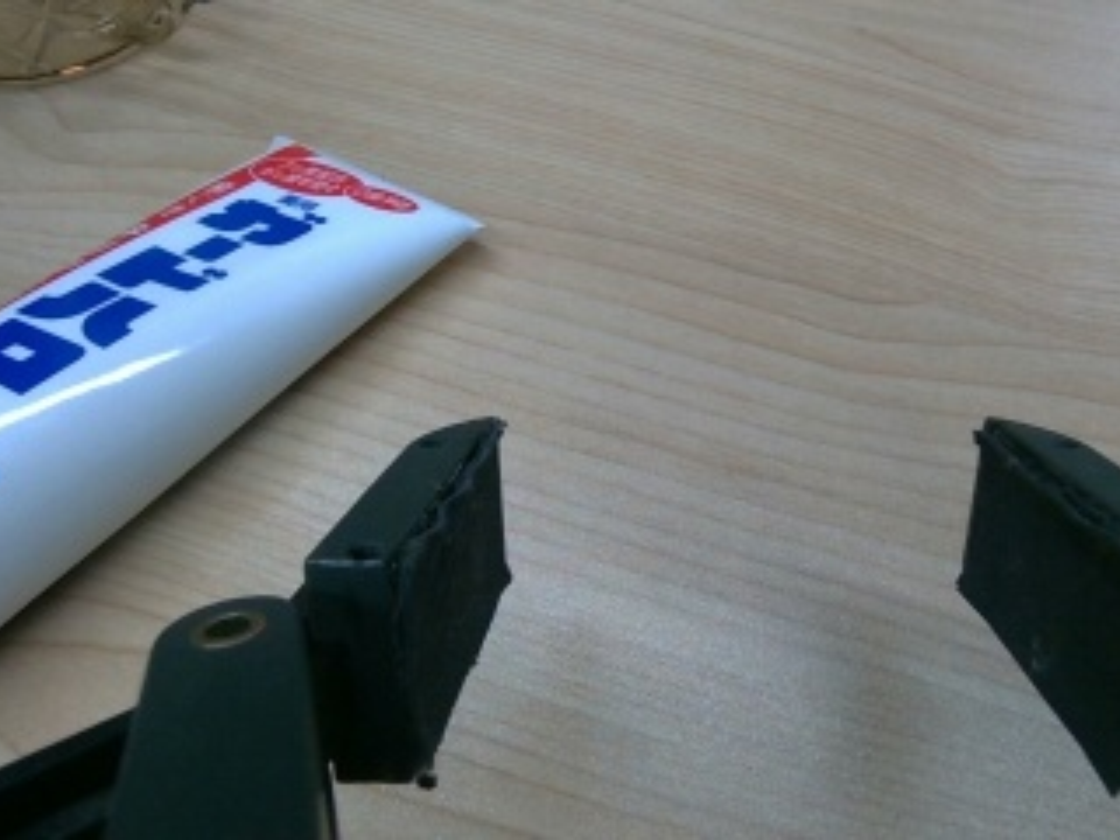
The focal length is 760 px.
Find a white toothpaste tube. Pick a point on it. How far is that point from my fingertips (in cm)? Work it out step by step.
Where the fingertips would meet: pixel (730, 478), depth ≈ 11.2 cm
White toothpaste tube: pixel (96, 386), depth ≈ 12.4 cm
Forward = object depth − fingertip depth = 12.4 − 11.2 = 1.2 cm
Right of the fingertips ≈ -10.3 cm
Down from the fingertips ≈ -1.4 cm
Straight-line distance = √(forward² + right² + down²) = √(1.2² + (-10.3)² + (-1.4)²) = 10.5 cm
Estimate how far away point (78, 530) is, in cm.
12.5
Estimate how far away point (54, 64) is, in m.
0.206
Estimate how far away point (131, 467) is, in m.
0.128
